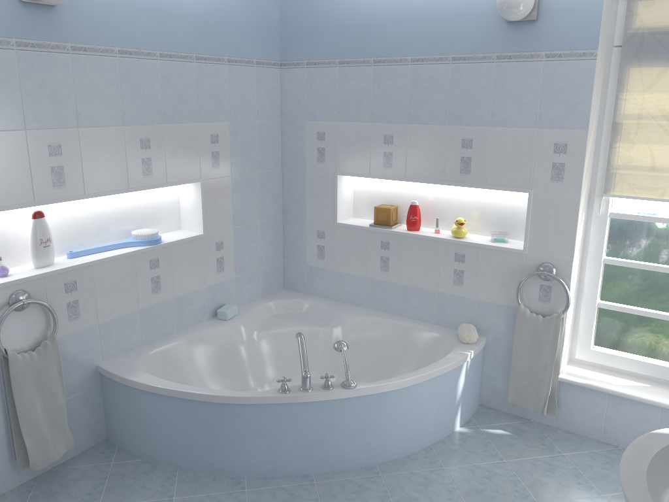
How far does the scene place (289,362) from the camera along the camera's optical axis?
3.75 m

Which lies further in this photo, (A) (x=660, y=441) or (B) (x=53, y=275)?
(B) (x=53, y=275)

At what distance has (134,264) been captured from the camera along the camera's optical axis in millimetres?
3151

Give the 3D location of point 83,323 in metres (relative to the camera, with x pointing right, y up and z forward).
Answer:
(-1.28, -0.37, 2.94)

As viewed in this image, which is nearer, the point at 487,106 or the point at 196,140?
the point at 487,106

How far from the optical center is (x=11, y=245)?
109 inches

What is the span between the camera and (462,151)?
10.8ft

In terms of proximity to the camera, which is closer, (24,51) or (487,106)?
(24,51)

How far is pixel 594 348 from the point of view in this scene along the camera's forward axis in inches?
130

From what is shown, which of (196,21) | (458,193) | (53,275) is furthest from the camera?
(458,193)

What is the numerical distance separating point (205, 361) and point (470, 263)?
66.2 inches

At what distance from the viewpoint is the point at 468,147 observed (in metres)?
3.26

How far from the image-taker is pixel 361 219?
3.96 meters

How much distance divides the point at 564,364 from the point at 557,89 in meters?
1.51

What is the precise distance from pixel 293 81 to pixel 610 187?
2060 mm

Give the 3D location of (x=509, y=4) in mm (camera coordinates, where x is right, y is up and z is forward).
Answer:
(839, 1185, 2783)

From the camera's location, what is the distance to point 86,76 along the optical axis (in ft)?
9.04

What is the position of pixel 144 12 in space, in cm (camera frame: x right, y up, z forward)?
(-97, 122, 296)

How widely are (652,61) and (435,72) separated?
109 cm

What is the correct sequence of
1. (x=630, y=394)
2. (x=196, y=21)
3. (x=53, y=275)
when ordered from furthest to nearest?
1. (x=196, y=21)
2. (x=630, y=394)
3. (x=53, y=275)

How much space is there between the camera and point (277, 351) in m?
3.73

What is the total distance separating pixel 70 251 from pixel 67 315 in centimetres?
34

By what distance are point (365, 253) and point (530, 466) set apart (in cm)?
159
